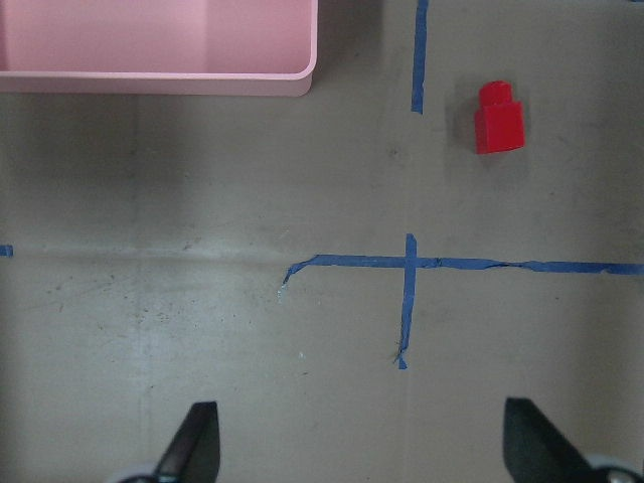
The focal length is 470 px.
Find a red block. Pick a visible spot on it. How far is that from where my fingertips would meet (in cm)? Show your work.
Where the fingertips would meet: pixel (359, 413), depth ≈ 16.0 cm
Red block: pixel (500, 119), depth ≈ 38.5 cm
Ahead = object depth − fingertip depth = 38.5 − 16.0 = 22.5 cm
Right of the fingertips ≈ 13.2 cm
Down from the fingertips ≈ -15.9 cm
Total distance = √(ahead² + right² + down²) = √(22.5² + 13.2² + (-15.9)²) = 30.5 cm
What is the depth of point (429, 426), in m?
0.447
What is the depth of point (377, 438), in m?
0.450
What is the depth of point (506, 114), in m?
0.384
